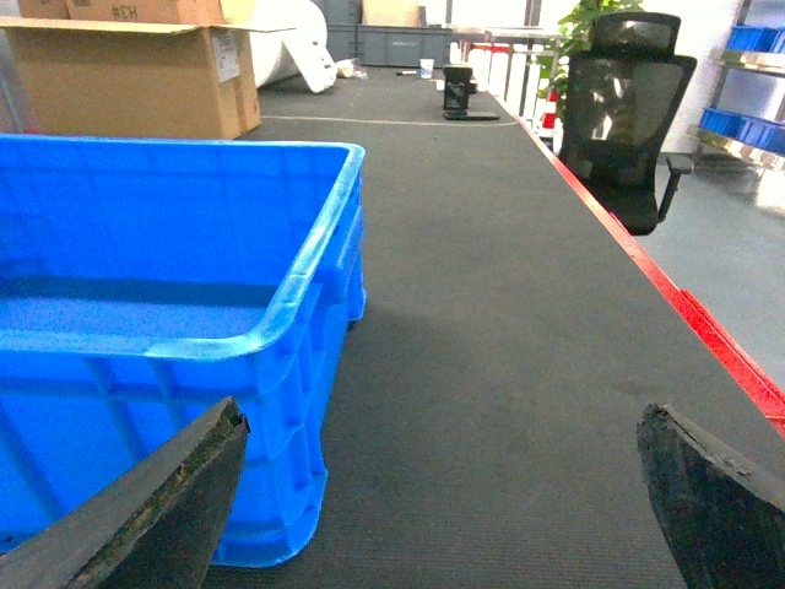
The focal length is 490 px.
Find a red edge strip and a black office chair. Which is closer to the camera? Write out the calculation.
Red edge strip: pixel (699, 330), depth ≈ 52.5 cm
Black office chair: pixel (627, 104), depth ≈ 198.5 cm
Comparison: 52.5 < 198.5
Closer: red edge strip
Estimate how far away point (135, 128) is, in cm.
110.5
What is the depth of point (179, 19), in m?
1.00
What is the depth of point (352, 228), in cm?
40.0
